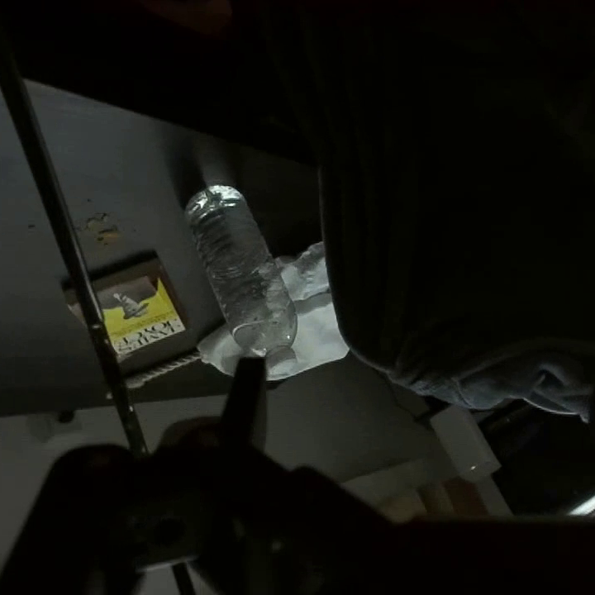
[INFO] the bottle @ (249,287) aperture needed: 6 centimetres
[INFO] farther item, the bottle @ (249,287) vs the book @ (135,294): the book
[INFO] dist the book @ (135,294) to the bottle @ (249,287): 18 centimetres
